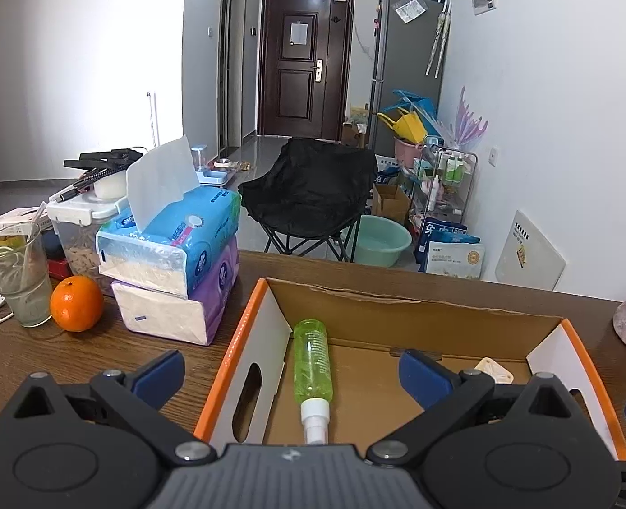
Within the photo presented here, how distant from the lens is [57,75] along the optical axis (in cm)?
203.1

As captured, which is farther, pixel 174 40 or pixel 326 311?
pixel 174 40

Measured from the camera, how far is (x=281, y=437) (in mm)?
238

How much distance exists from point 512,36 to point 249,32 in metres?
3.236

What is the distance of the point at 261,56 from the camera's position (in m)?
3.875

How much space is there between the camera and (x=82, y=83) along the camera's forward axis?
208.8 centimetres

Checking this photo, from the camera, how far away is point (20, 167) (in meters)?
2.533

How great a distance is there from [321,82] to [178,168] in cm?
430.5

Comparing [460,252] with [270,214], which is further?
[460,252]

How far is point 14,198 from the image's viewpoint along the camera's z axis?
241.9 centimetres

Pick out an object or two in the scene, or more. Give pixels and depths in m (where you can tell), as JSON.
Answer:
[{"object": "cardboard box", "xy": [412, 314], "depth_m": 0.305}, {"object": "drinking glass", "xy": [17, 275]}, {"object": "green spray bottle", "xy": [311, 363], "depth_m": 0.274}]

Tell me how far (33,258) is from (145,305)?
0.521 feet

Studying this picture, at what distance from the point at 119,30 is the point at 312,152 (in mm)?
1969

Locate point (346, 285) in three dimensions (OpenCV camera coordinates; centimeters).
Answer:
(4.2, 3.9, 42.3)

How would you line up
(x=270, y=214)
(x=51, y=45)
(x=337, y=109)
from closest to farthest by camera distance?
(x=270, y=214) → (x=51, y=45) → (x=337, y=109)

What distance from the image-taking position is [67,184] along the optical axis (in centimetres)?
258.5

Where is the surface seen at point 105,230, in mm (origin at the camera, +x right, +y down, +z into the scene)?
(-183, -23, 259)

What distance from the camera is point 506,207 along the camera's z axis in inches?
54.10
